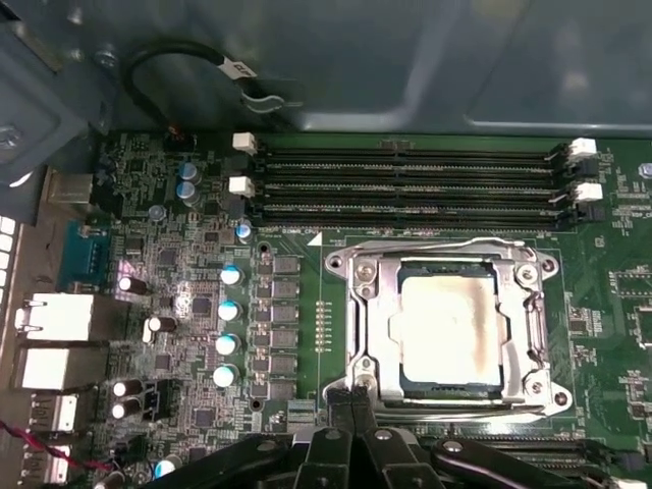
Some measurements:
Estimate how far the spot at [630, 296] lies from the spot at [435, 97] in the physical scene. (in mm)
=> 122 millimeters
So how far away from us is the motherboard socket at [445, 325] in this picture (mm)?
=> 165 millimeters
ok so the spot at [150, 363] and the spot at [193, 51], which one is further away from the camera in this shot
=> the spot at [150, 363]
Say the depth of the spot at [630, 296]. (in mm)
=> 175 millimeters
Please report the distance between the lens and the spot at [105, 127]. (in mm)
=> 153 millimeters
I'd like to know the distance between the spot at [105, 127] and the motherboard socket at [445, 325]. (in mm)
=> 155 millimeters
What is the depth value of the spot at [435, 97] (mm)?
=> 167 millimeters
